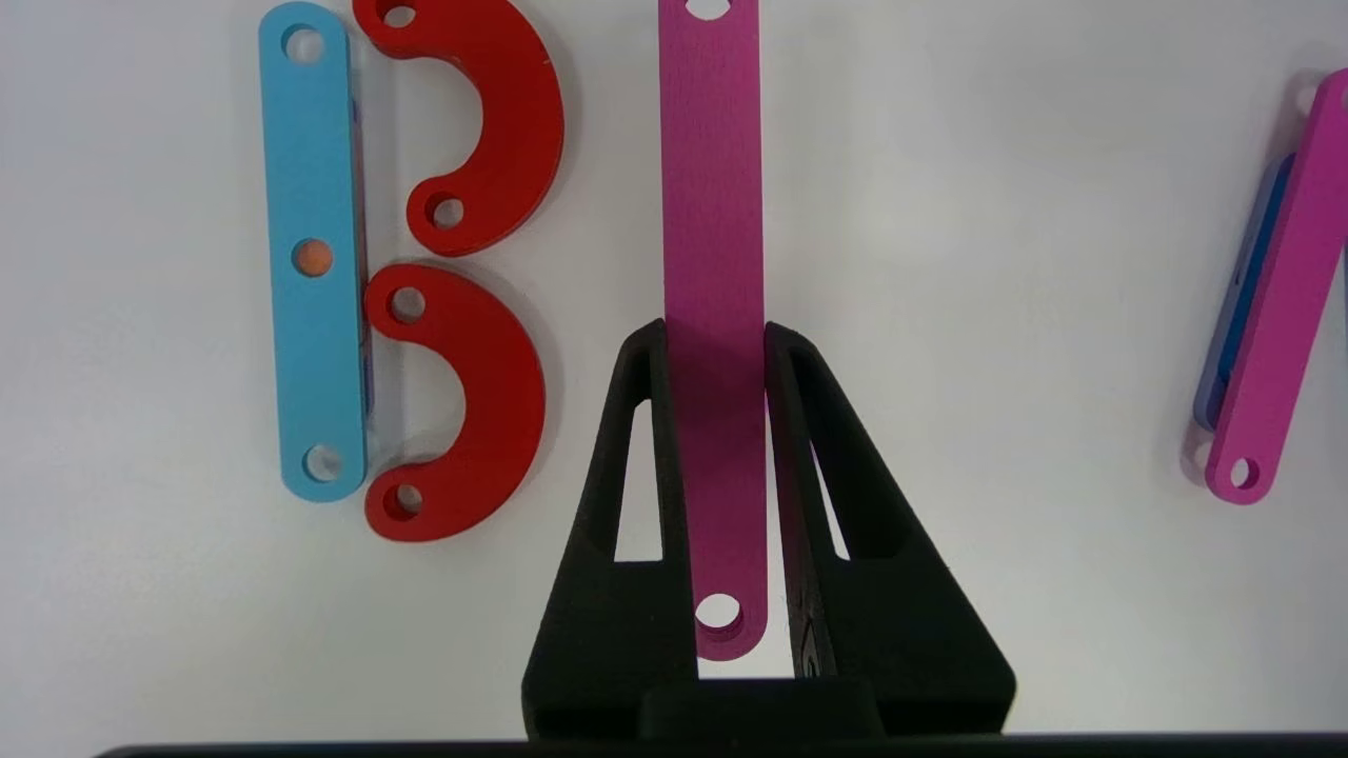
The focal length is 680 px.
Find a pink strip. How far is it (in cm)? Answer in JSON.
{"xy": [699, 348], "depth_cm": 12.2}
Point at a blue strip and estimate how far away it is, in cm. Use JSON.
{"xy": [306, 87], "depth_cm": 16.0}
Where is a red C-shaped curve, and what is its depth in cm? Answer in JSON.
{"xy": [470, 33], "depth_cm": 16.8}
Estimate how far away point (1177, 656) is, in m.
0.208
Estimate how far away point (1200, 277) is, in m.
0.203
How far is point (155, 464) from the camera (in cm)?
17.1
